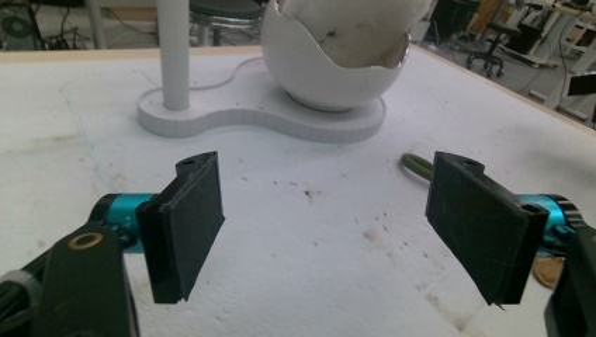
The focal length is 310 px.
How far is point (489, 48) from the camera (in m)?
3.186
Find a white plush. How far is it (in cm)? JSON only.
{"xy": [359, 28], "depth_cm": 25.9}
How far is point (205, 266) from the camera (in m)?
0.159
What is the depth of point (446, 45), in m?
3.492
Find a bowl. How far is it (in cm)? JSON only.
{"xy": [329, 87], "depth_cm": 25.3}
